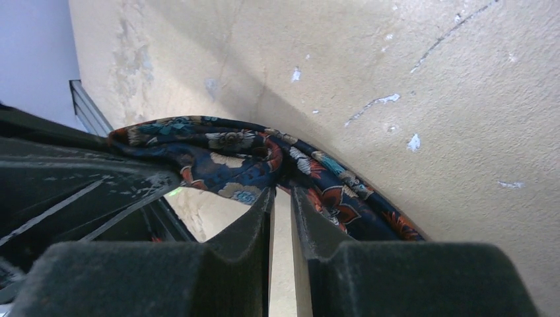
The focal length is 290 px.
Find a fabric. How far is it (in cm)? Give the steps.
Location: (236, 158)
Edge pixels: (127, 126), (394, 208)
Apparent size = sqrt((394 - 127)^2 + (208 - 126)^2) = 279 px
Actual size: about 13.9 cm
Depth = focal length * actual size / apparent size = 290 * 13.9 / 279 = 14.4 cm
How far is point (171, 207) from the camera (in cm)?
34.2
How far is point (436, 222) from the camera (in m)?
0.12
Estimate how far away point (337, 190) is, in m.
0.14
